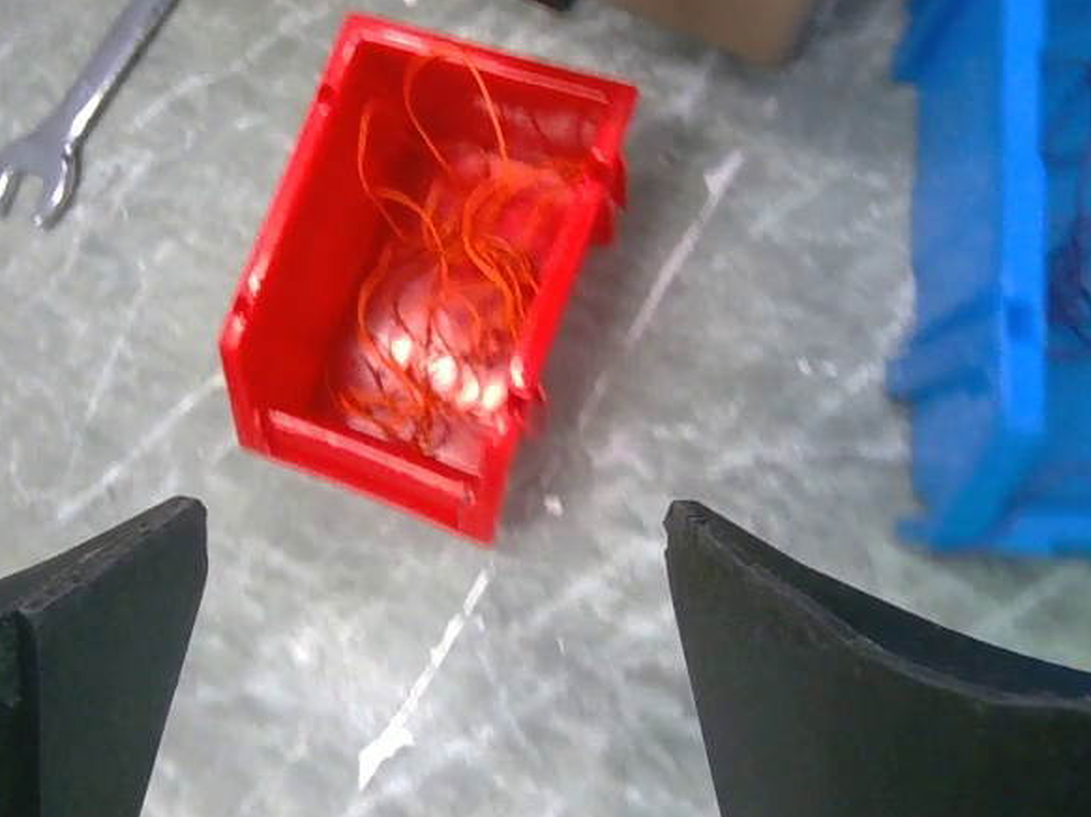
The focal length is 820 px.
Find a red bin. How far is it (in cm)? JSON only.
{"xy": [450, 192], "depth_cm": 37.9}
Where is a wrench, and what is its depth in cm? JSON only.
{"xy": [42, 154], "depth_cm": 42.2}
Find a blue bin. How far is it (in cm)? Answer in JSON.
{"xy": [1069, 458], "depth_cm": 31.8}
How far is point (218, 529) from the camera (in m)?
0.387
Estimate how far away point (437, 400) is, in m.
0.364
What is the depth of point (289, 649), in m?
0.374
